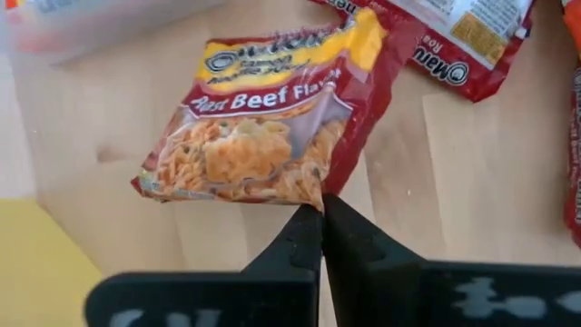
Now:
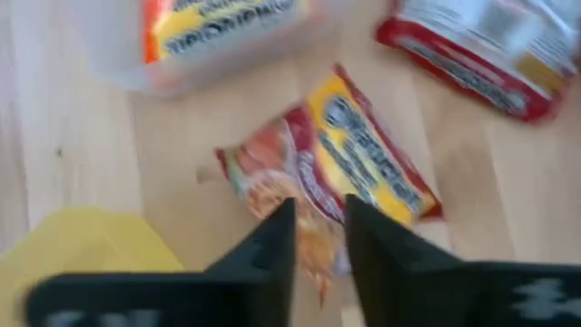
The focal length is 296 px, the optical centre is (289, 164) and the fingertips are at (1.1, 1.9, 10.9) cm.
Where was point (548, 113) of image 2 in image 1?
[491, 85]
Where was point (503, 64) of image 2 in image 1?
[442, 29]
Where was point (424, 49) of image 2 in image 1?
[350, 5]
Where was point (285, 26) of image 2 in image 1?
out of view
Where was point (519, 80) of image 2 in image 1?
[460, 48]
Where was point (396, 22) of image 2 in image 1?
out of view
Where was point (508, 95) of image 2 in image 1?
[447, 65]
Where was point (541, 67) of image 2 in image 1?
[485, 33]
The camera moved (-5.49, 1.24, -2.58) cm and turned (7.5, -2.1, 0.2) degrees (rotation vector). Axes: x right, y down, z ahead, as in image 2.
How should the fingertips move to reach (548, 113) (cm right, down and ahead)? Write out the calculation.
Match in image 1: (491, 85)
Lens distortion: small
With the camera's turn undone = (491, 85) rotated by (-7.5, 2.1, -0.2) degrees = (501, 123)
Disparity in x = 501 - 548 = -47 px
Pixels from centre = 501 - 289 = 212 px
Depth = (focal length · move right - pixels from centre · move ahead) / disparity = (296 · (-5.49) - 212 · (-2.58)) / (-47) = (-1625.04 - (-546.96)) / (-47) = -1078.08 / (-47) = 22.9 cm
Right of the camera ≈ 20.3 cm
Down from the camera ≈ -4.0 cm
Offset = (right, down, depth) - fingertips = (20.3, -4.0, 22.9) - (1.1, 1.9, 10.9) = (19.2, -5.9, 12.0) cm
Between the fingers? no
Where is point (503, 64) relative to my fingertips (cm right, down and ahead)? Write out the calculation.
Match in image 1: (442, 29)
Lens distortion: small
With the camera's turn undone = (442, 29) rotated by (-7.5, 2.1, -0.2) degrees = (448, 71)
Disparity in x = 448 - 503 = -55 px
Pixels from centre = 448 - 289 = 159 px
Depth = (focal length · move right - pixels from centre · move ahead) / disparity = (296 · (-5.49) - 159 · (-2.58)) / (-55) = (-1625.04 - (-410.22)) / (-55) = -1214.82 / (-55) = 22.1 cm
Right of the camera ≈ 16.2 cm
Down from the camera ≈ -7.6 cm
Offset = (right, down, depth) - fingertips = (16.2, -7.6, 22.1) - (1.1, 1.9, 10.9) = (15.1, -9.5, 11.2) cm
Between the fingers? no
